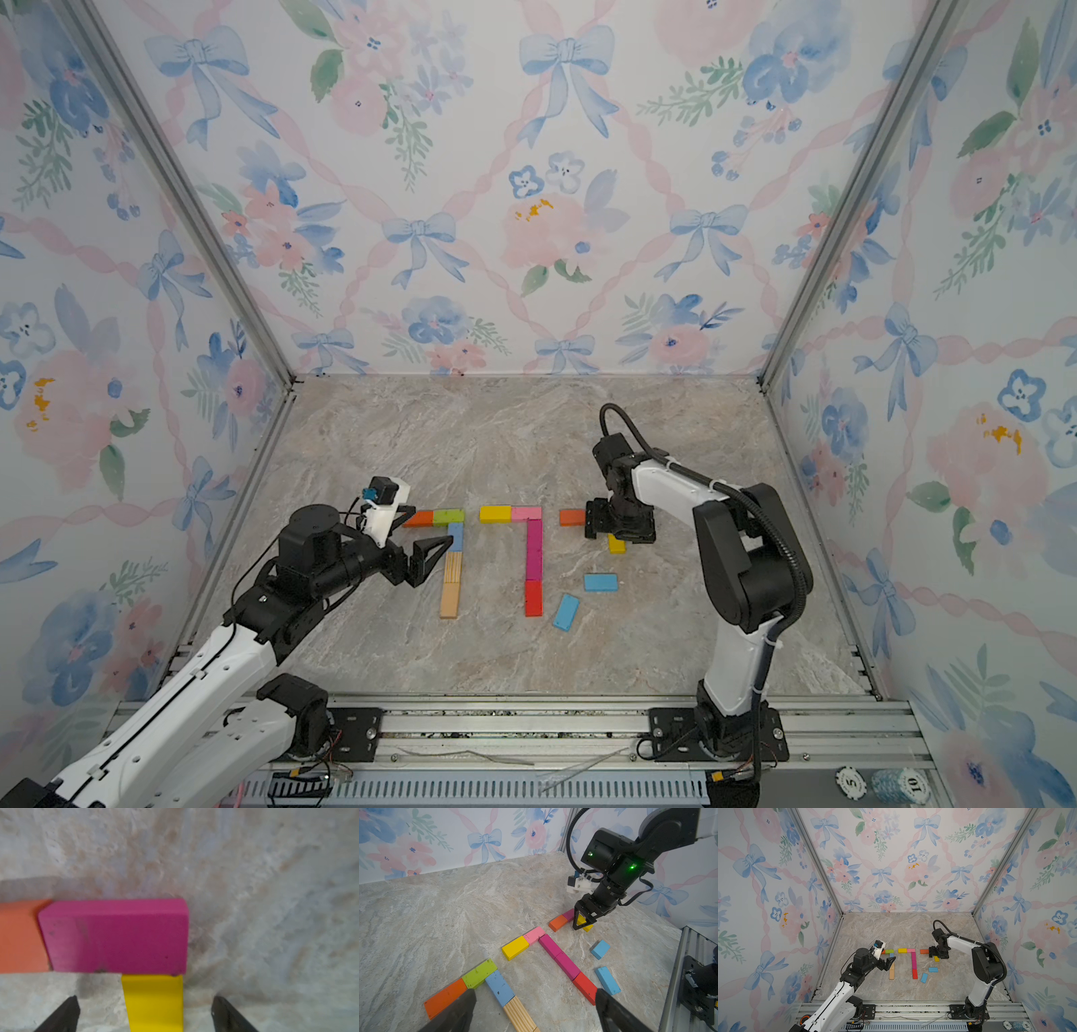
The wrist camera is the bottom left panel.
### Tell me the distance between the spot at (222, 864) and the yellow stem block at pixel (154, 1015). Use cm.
8.1 cm

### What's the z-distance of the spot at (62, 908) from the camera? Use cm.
6.6 cm

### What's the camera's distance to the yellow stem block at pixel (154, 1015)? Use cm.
9.4 cm

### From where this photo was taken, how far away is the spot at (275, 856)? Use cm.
7.9 cm

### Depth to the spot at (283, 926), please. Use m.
0.094 m

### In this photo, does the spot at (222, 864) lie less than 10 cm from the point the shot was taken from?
yes

